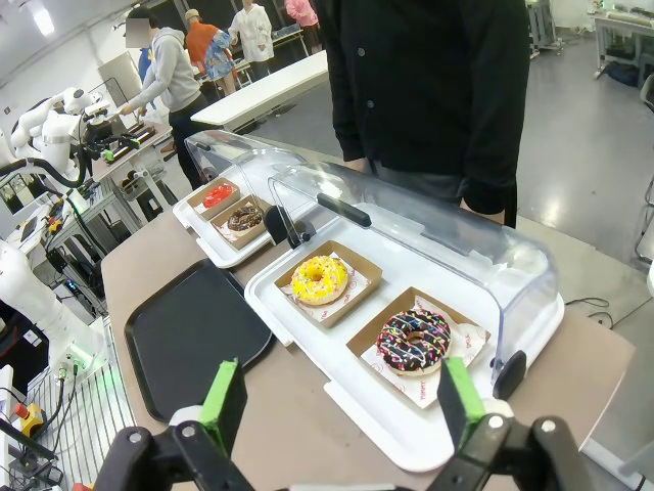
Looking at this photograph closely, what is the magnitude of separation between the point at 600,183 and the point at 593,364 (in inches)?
63.66

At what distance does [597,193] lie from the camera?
4.699 ft

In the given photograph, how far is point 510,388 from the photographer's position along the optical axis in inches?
13.97

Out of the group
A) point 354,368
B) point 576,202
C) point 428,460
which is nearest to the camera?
point 428,460

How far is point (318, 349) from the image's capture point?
51.6cm

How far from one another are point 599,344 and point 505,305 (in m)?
0.203

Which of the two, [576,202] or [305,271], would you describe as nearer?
[305,271]

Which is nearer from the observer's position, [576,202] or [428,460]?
[428,460]

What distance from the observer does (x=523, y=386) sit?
0.380m

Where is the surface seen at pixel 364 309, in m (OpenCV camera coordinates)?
(0.062, 0.076, 0.534)

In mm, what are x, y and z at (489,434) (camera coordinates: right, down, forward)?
(45, 47, 84)

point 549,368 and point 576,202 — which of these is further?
point 576,202

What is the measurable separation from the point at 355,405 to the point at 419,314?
0.137 m

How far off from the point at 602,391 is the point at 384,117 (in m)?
0.520

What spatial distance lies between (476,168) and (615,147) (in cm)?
184.3

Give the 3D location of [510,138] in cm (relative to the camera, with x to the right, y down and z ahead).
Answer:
(26.8, -16.8, 46.3)

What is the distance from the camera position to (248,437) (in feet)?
1.515

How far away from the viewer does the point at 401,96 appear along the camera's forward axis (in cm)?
54.0

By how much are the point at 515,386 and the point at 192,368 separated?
51.3 centimetres

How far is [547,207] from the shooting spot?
1549 millimetres

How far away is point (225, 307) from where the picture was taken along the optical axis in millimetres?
705

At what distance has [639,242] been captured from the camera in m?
1.144

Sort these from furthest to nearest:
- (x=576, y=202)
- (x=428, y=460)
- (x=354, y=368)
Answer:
(x=576, y=202)
(x=354, y=368)
(x=428, y=460)
